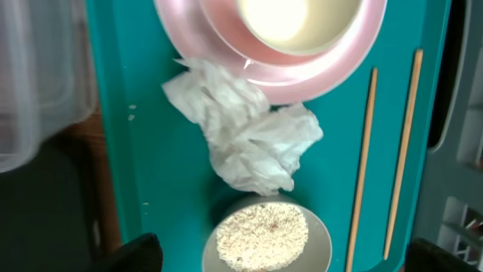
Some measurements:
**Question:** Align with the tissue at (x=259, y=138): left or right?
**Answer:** left

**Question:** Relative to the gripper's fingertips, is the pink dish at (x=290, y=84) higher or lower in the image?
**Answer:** higher

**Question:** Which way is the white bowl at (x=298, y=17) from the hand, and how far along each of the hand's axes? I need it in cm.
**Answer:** right by 1.2 cm / up by 6.3 cm / forward by 20.1 cm

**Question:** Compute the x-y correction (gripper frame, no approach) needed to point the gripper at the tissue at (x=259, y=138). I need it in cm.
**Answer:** left by 2.0 cm / down by 2.2 cm

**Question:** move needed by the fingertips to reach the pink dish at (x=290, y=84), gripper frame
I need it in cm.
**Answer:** right by 0.5 cm / up by 0.9 cm / forward by 18.5 cm

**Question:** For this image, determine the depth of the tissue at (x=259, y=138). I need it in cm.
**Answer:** ~22.8 cm

